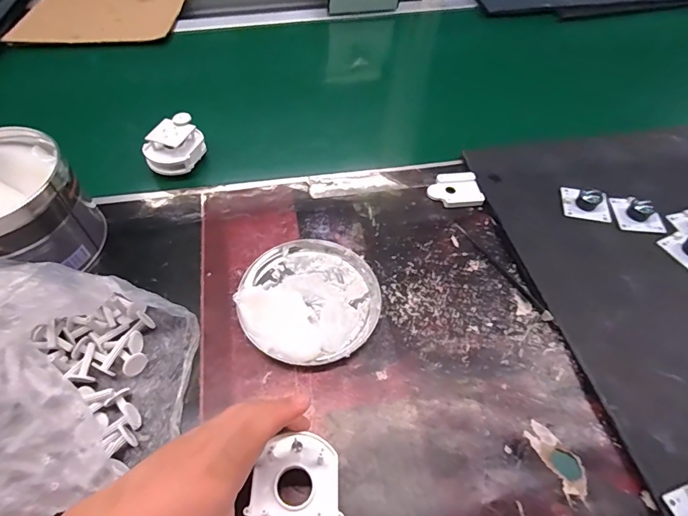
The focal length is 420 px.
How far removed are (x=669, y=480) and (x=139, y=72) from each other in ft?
2.84

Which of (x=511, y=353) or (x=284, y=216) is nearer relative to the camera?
(x=511, y=353)

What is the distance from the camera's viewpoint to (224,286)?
398 millimetres

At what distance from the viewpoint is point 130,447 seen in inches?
12.13

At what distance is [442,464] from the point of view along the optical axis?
31.9 centimetres

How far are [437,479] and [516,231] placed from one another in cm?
25.1

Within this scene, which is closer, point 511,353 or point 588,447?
point 588,447

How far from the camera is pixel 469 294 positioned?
40.7 cm

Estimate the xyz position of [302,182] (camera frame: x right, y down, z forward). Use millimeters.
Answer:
(-50, -88, 485)

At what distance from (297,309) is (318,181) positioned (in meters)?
0.18

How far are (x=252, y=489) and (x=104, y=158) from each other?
0.75 metres

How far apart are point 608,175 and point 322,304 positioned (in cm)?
36.6

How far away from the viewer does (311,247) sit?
0.42 m

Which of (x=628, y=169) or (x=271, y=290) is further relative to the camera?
(x=628, y=169)

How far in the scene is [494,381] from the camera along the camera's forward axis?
14.07 inches

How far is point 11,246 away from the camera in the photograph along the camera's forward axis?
329mm

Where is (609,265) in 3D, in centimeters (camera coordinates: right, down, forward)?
(25.0, 0.7, 42.4)

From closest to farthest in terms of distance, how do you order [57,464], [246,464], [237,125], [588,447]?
[246,464] < [57,464] < [588,447] < [237,125]

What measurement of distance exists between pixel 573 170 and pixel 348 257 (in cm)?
29.0

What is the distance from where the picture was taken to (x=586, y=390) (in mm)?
357

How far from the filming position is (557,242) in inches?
17.16

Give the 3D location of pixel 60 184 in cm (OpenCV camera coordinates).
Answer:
(-24.8, -6.4, 34.4)

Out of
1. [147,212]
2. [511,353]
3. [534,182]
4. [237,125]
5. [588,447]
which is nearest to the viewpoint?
[588,447]
